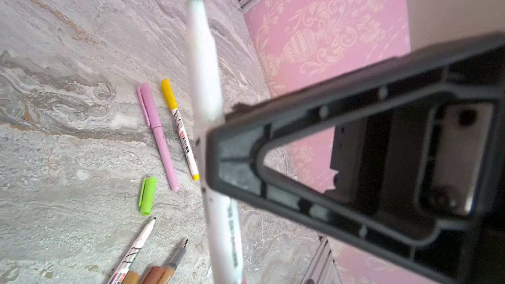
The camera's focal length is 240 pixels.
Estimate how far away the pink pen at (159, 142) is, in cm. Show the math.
True size: about 13.7 cm
Endpoints: (141, 84), (175, 191)
Size in the image = sqrt((175 - 141)^2 + (191 - 84)^2) = 112 px
Depth = focal length * true size / size in the image = 240 * 13.7 / 112 = 29.4 cm
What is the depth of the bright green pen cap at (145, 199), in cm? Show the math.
True size: about 4.3 cm
Endpoints: (143, 215), (150, 176)
Size in the image = sqrt((150 - 143)^2 + (215 - 176)^2) = 40 px
Depth = focal length * true size / size in the image = 240 * 4.3 / 40 = 25.8 cm
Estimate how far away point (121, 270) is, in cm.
23.1
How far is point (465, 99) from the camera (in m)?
0.063
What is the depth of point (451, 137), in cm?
6.9
